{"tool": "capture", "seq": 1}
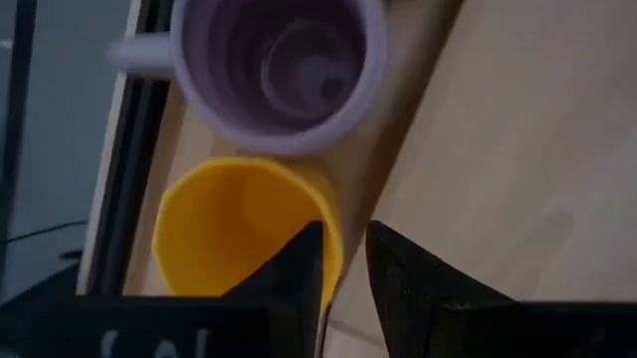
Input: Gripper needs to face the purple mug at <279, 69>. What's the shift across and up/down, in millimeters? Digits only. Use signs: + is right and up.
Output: [-36, 53]
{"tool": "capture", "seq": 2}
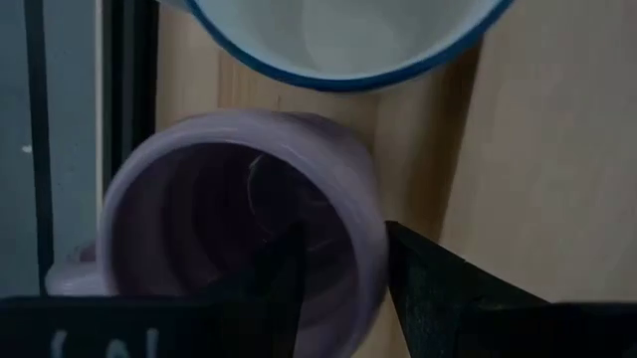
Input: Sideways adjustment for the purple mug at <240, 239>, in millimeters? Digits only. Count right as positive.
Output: -46
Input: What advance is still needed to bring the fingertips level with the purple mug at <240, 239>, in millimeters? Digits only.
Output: 28
